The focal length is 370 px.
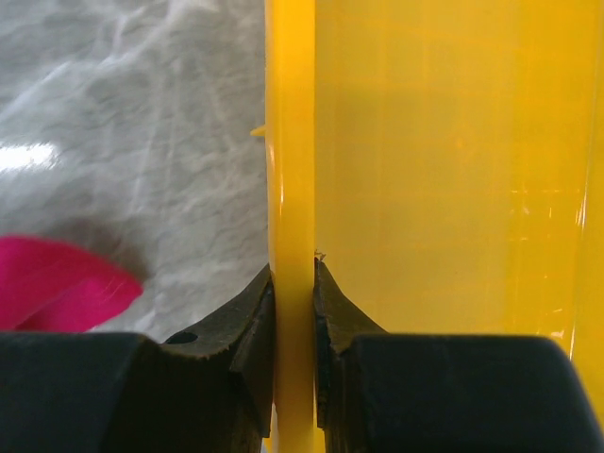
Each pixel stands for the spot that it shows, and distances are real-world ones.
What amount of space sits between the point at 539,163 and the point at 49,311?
26.7 cm

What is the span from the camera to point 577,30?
22.0 cm

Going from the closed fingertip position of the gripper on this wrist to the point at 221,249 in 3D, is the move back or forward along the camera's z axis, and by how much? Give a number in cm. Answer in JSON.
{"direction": "forward", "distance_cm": 5.3}

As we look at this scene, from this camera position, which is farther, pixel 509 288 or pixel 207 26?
pixel 509 288

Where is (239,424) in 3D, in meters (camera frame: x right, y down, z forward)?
(-0.013, 0.038, 0.069)

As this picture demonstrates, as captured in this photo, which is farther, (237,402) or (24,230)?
(24,230)

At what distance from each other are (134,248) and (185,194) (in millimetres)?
37

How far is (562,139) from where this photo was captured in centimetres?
22.7

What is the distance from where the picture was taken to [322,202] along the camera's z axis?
184mm

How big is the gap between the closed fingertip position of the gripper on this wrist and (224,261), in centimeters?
6.9

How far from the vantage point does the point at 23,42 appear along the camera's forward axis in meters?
0.156

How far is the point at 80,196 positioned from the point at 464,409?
19.0cm

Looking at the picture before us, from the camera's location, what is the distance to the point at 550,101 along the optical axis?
0.221 m

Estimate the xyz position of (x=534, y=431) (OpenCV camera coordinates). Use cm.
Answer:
(1.8, 1.6, 2.9)

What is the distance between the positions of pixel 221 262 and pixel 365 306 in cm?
8.3

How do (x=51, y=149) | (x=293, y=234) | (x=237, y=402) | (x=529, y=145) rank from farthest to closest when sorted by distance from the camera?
(x=529, y=145), (x=51, y=149), (x=293, y=234), (x=237, y=402)

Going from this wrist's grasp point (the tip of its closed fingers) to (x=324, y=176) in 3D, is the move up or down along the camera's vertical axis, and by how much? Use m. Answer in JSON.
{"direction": "up", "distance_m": 0.042}

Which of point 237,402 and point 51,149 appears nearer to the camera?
point 237,402

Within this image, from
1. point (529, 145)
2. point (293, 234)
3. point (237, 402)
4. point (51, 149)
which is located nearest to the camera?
point (237, 402)

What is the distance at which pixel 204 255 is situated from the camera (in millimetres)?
200

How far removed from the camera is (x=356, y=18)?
0.175m

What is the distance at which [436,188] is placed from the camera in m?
0.203

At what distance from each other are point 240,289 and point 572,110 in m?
0.229

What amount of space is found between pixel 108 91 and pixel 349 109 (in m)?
0.113

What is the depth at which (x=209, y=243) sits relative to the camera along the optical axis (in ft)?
0.655

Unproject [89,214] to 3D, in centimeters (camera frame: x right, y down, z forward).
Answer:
(-10.5, -0.5, 17.6)

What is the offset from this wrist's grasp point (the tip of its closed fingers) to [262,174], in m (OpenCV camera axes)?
(-0.020, -0.046, 0.054)
